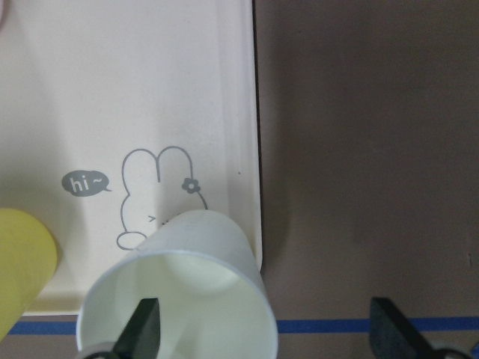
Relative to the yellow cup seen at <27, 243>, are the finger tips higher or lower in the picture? lower
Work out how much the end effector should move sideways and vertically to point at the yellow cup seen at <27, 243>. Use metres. left: 0.127; up: 0.021
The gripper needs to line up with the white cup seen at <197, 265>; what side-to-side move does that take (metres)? left: 0.040
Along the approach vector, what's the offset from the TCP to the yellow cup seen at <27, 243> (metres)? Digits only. 0.027
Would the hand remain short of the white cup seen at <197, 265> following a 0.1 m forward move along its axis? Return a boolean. false
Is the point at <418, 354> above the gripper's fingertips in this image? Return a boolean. false
